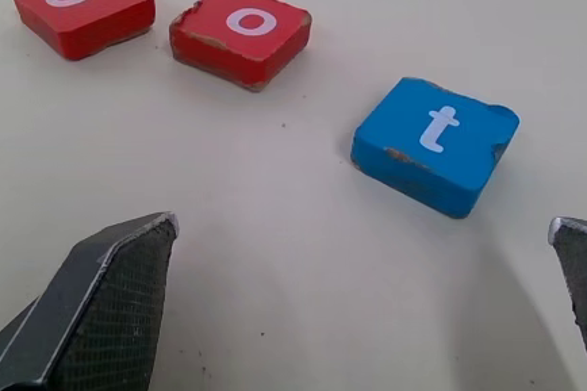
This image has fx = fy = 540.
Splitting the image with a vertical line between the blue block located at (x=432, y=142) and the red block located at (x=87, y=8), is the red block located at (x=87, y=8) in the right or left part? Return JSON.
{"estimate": "left"}
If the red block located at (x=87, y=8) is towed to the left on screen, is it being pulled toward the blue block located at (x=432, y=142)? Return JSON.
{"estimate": "no"}
